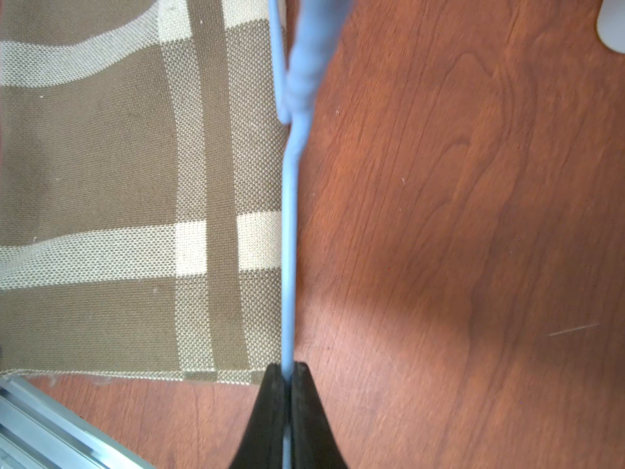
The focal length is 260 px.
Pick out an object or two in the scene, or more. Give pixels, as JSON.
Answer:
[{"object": "hanger", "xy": [290, 264]}]

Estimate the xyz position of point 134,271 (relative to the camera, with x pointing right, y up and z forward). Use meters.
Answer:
(-0.121, -0.023, 0.168)

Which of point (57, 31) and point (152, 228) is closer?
point (152, 228)

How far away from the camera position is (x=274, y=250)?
0.16 meters

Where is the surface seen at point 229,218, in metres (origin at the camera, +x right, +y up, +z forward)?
(-0.056, 0.010, 0.168)

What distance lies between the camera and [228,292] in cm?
16.4

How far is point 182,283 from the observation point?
0.546 ft

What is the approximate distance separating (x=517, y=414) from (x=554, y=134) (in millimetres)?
156

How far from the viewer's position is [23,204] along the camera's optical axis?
18.3 centimetres

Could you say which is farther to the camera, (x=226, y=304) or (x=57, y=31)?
(x=57, y=31)

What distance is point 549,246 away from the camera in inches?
6.63

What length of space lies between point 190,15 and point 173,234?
14.3 centimetres

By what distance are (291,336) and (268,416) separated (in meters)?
0.03

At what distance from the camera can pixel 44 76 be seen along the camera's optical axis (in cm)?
19.1

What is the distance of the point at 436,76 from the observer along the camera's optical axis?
0.582 ft

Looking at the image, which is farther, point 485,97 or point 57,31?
point 57,31

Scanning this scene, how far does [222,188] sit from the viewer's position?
170mm

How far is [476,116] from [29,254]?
318 mm
